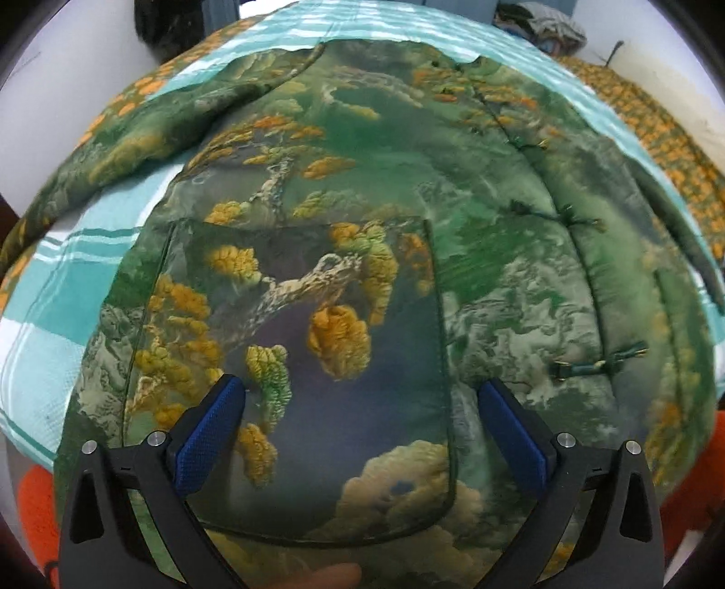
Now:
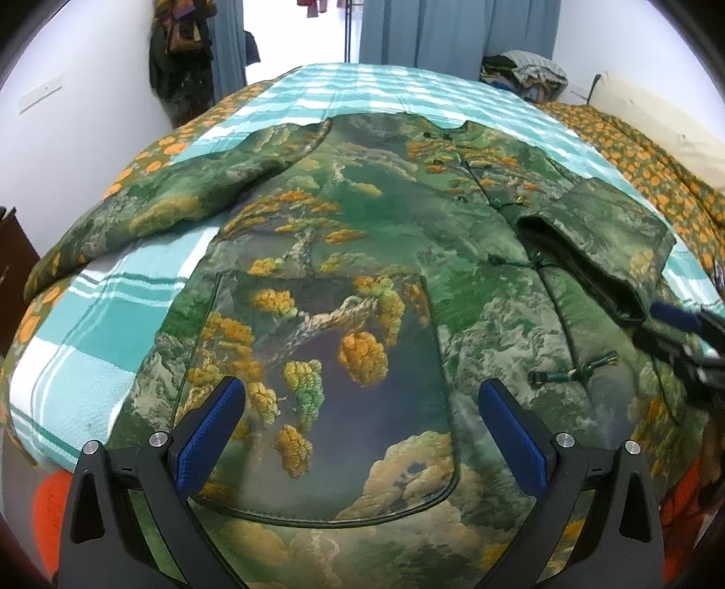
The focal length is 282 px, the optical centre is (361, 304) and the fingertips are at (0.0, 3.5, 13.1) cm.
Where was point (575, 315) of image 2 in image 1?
[607, 290]
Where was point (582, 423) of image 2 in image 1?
[603, 432]
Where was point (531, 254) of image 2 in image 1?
[560, 206]
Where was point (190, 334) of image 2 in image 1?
[136, 304]
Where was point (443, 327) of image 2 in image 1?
[450, 295]
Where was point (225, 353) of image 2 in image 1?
[176, 331]
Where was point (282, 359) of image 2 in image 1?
[243, 340]
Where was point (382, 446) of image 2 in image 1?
[360, 458]
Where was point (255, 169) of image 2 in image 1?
[228, 95]
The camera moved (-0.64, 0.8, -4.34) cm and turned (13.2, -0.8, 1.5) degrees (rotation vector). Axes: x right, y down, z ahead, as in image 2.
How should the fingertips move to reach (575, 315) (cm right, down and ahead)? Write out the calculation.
In image 1: (607, 290)
Lens distortion: too large to triangulate
Depth by eye ≈ 16.0 cm
Right of the camera ≈ 15.4 cm
Down from the camera ≈ 0.8 cm
Offset = (right, down, depth) - fingertips = (15.4, 0.8, 16.0) - (0.0, 3.5, 13.1) = (15.4, -2.7, 2.9) cm
Would closing now pinch that exact spot? no
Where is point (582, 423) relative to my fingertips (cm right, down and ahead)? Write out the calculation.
In image 1: (603, 432)
Lens distortion: too large to triangulate
Depth by eye ≈ 11.1 cm
Right of the camera ≈ 12.4 cm
Down from the camera ≈ 6.7 cm
Offset = (right, down, depth) - fingertips = (12.4, 6.7, 11.1) - (0.0, 3.5, 13.1) = (12.4, 3.2, -2.0) cm
Would closing now pinch that exact spot? no
